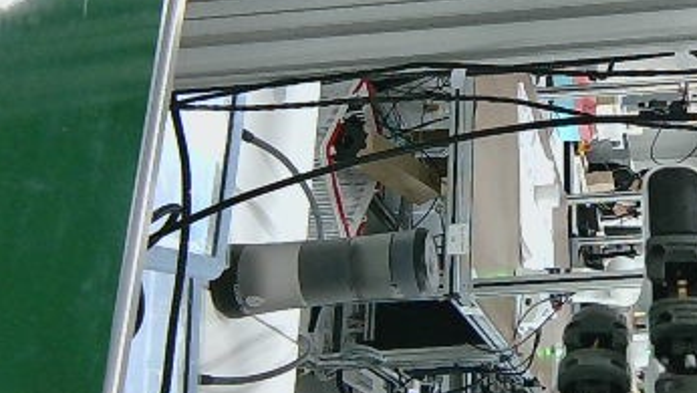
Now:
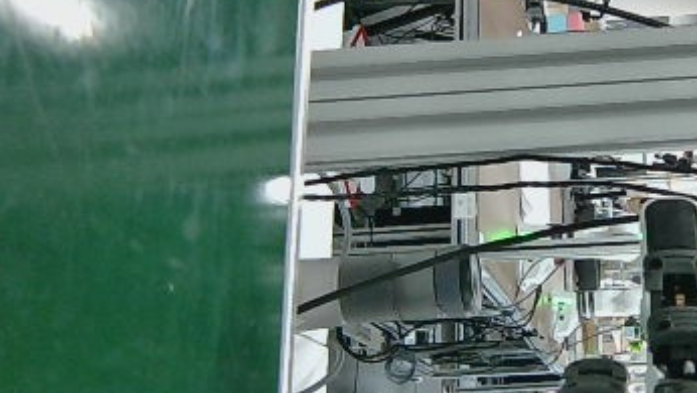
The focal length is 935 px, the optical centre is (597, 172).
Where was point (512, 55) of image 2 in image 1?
out of view
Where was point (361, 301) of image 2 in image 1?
[320, 281]
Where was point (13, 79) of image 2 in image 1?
out of view
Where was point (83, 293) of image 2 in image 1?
out of view
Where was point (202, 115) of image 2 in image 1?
out of view
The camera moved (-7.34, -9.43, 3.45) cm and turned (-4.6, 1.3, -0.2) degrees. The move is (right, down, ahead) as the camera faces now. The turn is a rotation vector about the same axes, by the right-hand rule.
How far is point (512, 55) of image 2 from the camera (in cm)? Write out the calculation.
In image 1: out of view, so can't triangulate
Depth by eye ≈ 48.4 cm
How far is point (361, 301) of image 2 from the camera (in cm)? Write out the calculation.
In image 1: (320, 281)
Lens distortion: small
With the camera's turn undone = (320, 281) rotated by (4.6, -1.3, 0.2) degrees = (298, 205)
Parallax in y = 205 - 301 = -96 px
Pixels from centre = 205 - 172 = 33 px
Depth = (focal length · move down - pixels from centre · move ahead) / parallax = (935 · (-9.43) - 33 · 3.45) / (-96) = (-8817.05 - 113.85) / (-96) = -8930.9 / (-96) = 93.0 cm
